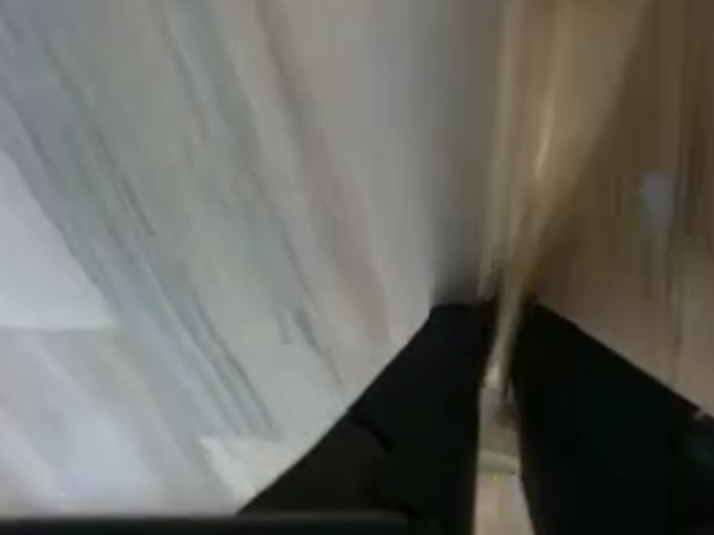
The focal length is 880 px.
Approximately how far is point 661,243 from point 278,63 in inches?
1.71

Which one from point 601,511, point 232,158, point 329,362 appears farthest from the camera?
point 329,362

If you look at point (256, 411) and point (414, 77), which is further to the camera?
point (256, 411)

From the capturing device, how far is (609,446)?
0.070m

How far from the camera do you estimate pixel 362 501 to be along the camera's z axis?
0.062m

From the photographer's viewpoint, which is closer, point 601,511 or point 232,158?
point 601,511

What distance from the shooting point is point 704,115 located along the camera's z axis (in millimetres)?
77

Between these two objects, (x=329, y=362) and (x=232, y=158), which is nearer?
(x=232, y=158)

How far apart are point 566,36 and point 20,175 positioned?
0.064 m

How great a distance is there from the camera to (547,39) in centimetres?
7.5

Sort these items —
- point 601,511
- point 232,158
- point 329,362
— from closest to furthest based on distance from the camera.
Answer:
point 601,511 → point 232,158 → point 329,362

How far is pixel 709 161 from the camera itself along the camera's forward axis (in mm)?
81

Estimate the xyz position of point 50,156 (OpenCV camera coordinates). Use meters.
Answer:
(-0.034, -0.012, 0.099)

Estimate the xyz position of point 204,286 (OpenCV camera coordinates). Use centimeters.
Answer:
(-1.9, 0.2, 11.2)

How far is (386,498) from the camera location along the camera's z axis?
0.206 ft

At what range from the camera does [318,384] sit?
0.408ft

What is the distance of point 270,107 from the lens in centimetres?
8.7

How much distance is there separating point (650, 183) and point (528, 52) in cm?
1.9

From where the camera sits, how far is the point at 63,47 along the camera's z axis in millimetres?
86

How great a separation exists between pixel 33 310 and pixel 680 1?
0.094 meters

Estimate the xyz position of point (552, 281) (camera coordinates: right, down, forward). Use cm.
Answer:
(2.2, 0.1, 9.9)

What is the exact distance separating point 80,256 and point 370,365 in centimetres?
3.9

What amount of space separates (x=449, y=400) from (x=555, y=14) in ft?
0.114
